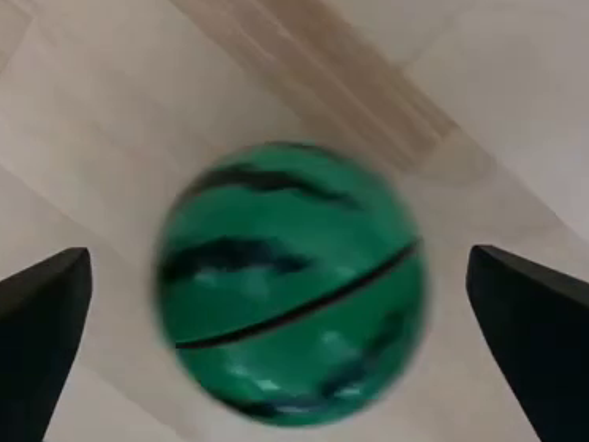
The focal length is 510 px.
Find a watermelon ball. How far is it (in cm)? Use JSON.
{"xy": [292, 290], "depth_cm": 9.7}
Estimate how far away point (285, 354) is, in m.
0.097
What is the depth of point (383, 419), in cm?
16.7
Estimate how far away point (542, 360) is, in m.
0.083
